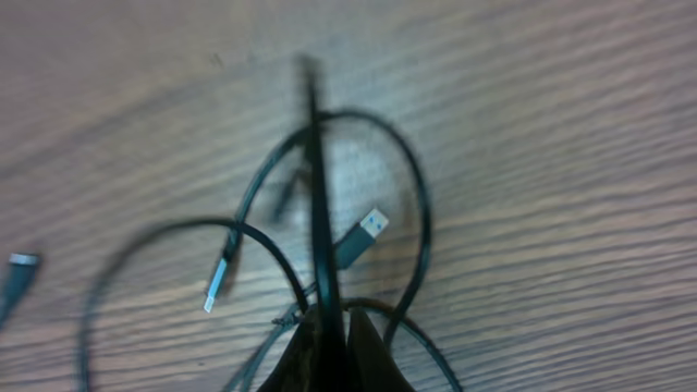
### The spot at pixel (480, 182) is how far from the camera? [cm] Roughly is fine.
20

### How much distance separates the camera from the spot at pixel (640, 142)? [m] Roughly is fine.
0.19

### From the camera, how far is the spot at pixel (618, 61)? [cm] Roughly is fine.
19

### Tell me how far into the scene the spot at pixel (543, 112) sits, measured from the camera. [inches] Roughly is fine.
8

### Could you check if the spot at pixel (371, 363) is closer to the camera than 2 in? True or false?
false

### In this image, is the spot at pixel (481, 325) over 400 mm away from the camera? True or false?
false

